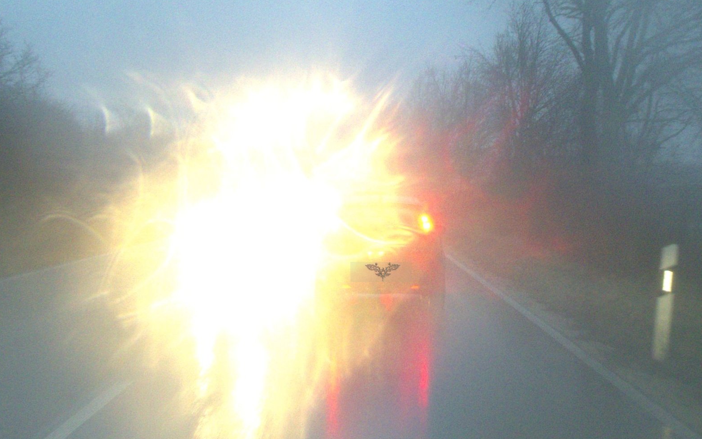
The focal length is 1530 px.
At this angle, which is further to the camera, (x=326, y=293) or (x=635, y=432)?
(x=326, y=293)

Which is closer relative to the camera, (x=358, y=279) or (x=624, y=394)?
(x=624, y=394)

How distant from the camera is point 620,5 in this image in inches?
1187

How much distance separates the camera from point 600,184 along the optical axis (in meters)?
36.6

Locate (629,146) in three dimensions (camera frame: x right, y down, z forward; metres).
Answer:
(5.50, -1.42, 30.23)

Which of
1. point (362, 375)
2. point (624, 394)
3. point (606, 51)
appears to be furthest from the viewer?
point (606, 51)

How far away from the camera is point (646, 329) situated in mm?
13674

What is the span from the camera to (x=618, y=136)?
1189 inches

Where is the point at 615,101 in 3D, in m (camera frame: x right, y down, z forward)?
(5.26, -2.32, 30.40)

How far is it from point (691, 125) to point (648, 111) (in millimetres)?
1496

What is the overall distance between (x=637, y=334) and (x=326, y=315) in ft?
13.4

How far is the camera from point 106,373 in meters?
12.6

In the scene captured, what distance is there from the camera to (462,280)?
60.6 ft

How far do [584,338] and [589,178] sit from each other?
20921 millimetres

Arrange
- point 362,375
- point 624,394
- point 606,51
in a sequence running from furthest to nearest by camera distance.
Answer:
point 606,51
point 362,375
point 624,394

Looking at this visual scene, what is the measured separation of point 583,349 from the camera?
14551 millimetres

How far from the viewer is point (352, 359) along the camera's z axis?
18.5 metres

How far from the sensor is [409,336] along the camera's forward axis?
18.5 metres

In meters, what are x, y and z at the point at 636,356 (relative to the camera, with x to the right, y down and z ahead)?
(2.55, 1.21, 13.69)

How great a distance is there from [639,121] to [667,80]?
101 cm

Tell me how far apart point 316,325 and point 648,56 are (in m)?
14.0

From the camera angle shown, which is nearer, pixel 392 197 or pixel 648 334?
pixel 648 334

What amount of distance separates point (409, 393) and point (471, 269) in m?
1.67
